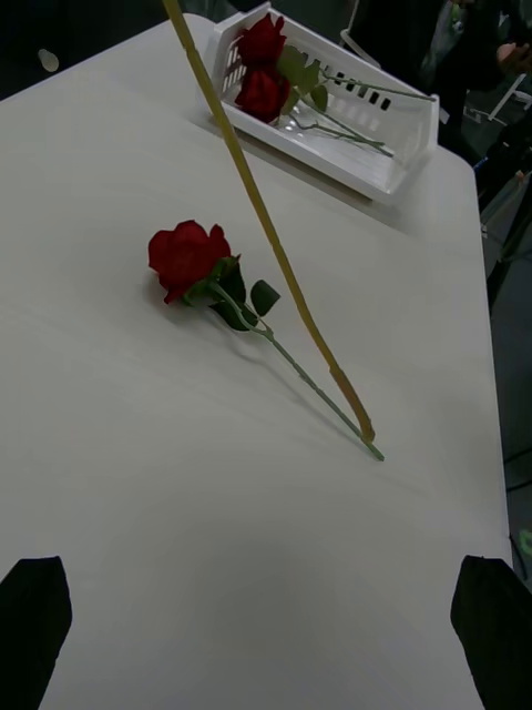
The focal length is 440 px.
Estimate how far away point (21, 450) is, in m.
0.320
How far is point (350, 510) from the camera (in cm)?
38.6
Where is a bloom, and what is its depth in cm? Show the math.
Location: (177, 260)
Edges: (155, 271), (226, 240)
Size in pixels = √((226 - 155)² + (271 - 240)²) = 77 px
Real size ≈ 7.7 cm
Depth = focal length · real size / size in pixels = 440 · 7.7 / 77 = 44.0 cm
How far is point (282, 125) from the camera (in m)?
0.750
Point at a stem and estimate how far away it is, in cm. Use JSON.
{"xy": [268, 334], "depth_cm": 43.1}
